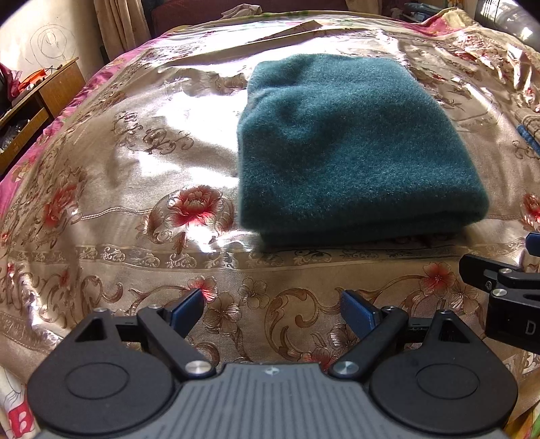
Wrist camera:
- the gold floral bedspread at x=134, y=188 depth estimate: 25.0 cm.
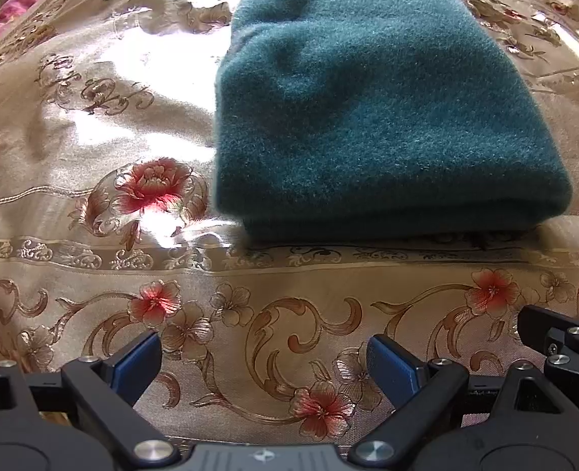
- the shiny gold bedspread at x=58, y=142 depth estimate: 27.0 cm.
